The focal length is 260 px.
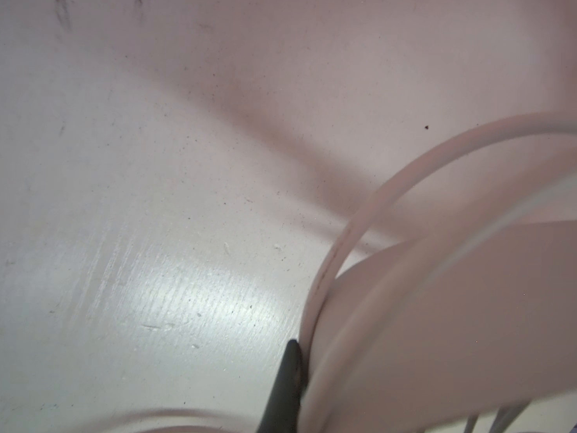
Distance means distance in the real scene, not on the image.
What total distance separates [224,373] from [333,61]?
0.638 ft

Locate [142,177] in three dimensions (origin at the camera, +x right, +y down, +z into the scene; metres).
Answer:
(-0.069, -0.018, 0.129)

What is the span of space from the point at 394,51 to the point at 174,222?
0.146 metres

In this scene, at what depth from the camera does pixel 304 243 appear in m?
0.165

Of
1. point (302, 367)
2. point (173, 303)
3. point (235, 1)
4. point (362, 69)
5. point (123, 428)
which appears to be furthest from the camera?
point (123, 428)

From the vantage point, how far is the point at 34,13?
10.0cm

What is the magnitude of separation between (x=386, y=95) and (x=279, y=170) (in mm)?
73

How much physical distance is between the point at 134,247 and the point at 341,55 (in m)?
0.141

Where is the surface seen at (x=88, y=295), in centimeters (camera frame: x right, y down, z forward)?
(-10.2, 3.7, 14.3)

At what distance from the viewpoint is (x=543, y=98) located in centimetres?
17.5

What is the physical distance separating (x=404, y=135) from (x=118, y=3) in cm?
15.1

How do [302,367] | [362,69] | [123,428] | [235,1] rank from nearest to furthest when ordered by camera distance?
[302,367], [235,1], [362,69], [123,428]

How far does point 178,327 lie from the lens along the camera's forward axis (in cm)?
16.4

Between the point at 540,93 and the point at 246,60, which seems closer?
the point at 246,60

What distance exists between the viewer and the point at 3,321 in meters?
0.137

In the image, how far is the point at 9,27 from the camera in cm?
10.0

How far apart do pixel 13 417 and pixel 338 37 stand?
0.842 ft

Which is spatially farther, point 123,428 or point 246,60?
point 123,428

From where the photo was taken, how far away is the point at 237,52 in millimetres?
120

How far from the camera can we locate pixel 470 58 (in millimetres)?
150

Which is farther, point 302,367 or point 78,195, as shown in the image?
point 78,195

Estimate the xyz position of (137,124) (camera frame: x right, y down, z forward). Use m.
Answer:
(-0.067, -0.039, 0.120)

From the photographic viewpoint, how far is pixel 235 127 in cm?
13.1
